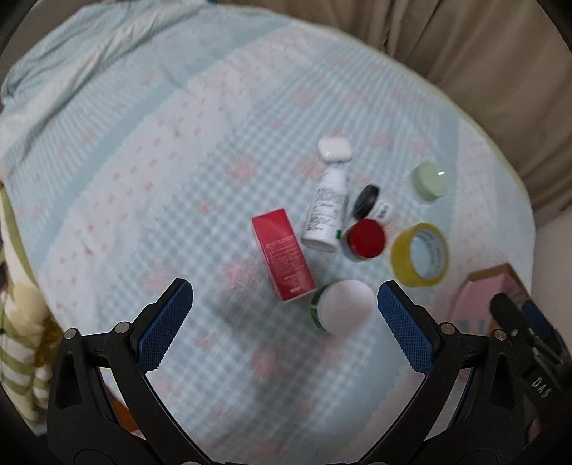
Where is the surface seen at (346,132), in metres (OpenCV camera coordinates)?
(0.105, -0.154, 0.343)

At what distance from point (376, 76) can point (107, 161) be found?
60.5 cm

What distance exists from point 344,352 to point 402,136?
0.384 meters

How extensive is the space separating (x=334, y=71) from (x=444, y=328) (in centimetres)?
51.3

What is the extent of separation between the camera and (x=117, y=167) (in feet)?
0.893

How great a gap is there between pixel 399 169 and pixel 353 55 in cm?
37.0

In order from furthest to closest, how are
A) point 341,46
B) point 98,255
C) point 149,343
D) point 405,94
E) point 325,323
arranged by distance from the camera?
point 341,46 > point 405,94 > point 98,255 > point 325,323 > point 149,343

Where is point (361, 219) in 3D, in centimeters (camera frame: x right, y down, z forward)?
(10.0, -0.4, 27.8)

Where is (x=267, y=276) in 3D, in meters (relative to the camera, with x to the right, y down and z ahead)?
(-0.021, 0.063, 0.252)

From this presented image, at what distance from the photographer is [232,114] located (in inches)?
12.84

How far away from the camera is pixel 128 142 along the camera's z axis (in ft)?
0.944

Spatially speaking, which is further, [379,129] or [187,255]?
[379,129]

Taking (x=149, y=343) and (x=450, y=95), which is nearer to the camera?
(x=149, y=343)

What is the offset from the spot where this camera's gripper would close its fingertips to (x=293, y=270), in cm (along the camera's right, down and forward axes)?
(0.9, 1.5, 9.1)

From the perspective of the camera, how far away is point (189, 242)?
254mm

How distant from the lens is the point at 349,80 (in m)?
0.398

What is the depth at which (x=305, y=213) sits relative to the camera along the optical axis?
28.6 cm

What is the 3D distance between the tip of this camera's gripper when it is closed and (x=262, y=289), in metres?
0.127

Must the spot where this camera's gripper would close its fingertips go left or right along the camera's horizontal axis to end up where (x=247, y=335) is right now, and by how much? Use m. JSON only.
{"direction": "left", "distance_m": 0.043}

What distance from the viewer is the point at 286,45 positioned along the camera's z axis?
16.74 inches

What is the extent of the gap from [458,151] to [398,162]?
0.224m

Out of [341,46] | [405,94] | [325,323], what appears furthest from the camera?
[341,46]

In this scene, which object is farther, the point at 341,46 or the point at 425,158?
the point at 341,46

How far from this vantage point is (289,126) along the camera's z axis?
33.1 centimetres

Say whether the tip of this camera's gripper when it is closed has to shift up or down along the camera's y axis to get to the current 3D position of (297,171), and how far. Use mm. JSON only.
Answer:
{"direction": "up", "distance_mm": 106}

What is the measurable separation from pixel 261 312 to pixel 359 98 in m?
0.422

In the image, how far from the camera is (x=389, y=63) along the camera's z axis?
1.506ft
